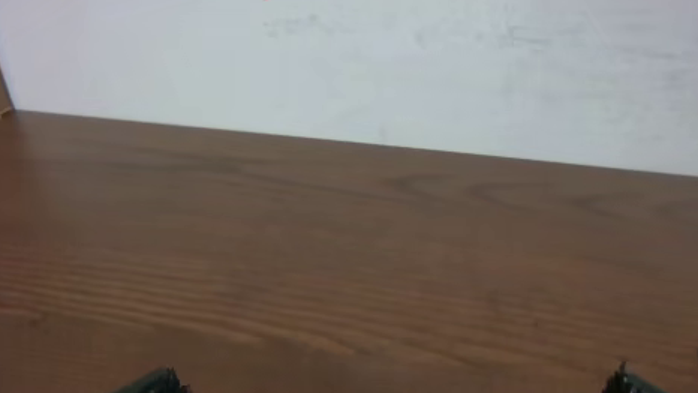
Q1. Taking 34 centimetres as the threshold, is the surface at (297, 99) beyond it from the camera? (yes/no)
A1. yes

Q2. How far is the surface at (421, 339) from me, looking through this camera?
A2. ~32.6 centimetres

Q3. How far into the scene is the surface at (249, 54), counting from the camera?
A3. ~59.9 centimetres

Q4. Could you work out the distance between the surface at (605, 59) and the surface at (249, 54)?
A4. ~41.1 centimetres

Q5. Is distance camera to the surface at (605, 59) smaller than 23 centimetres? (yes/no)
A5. no

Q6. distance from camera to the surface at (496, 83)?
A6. ~56.1 centimetres

